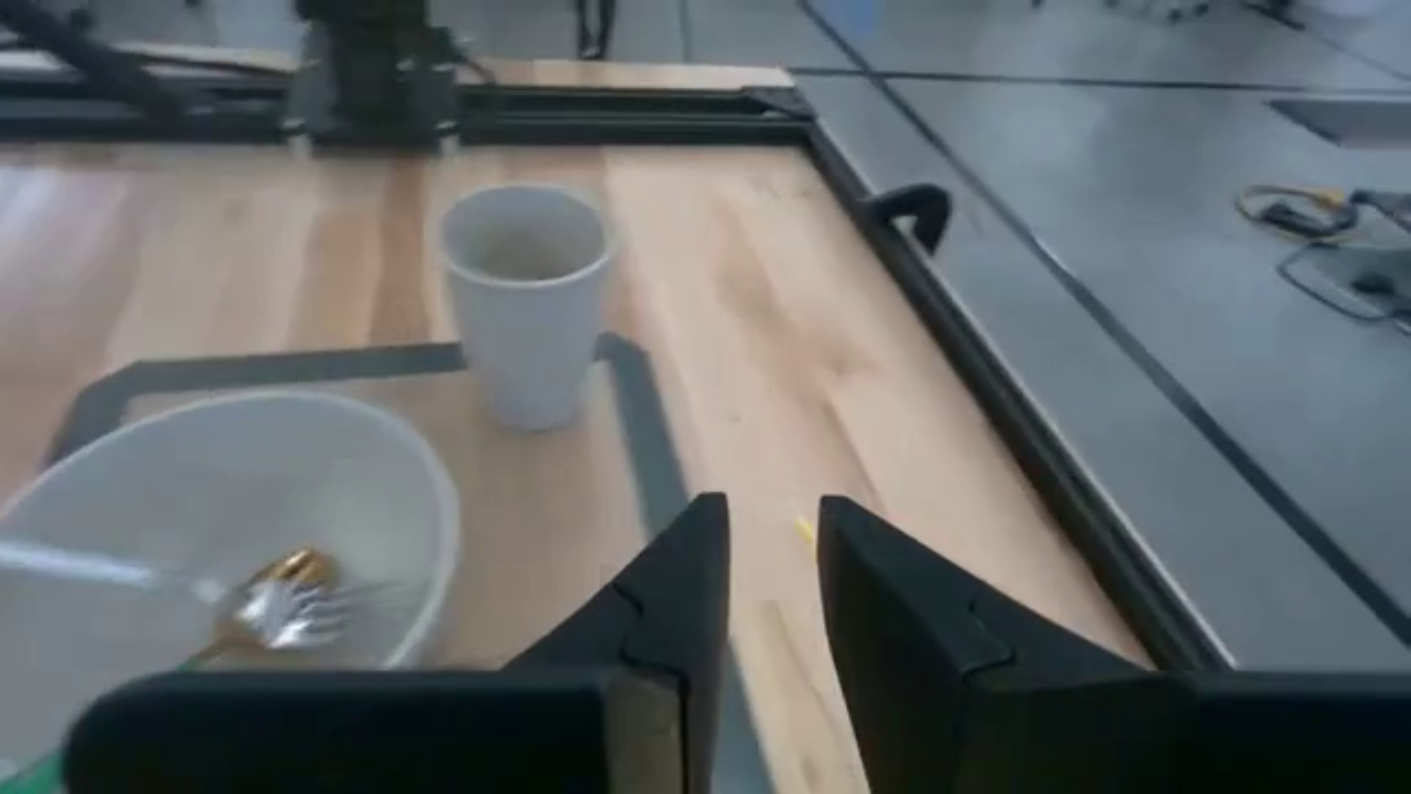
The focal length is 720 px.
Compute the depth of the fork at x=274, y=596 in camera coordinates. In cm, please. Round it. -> 28 cm
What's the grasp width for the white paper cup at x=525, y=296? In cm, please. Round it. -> 7 cm
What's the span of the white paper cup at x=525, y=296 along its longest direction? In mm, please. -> 124 mm
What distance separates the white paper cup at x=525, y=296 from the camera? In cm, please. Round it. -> 30 cm
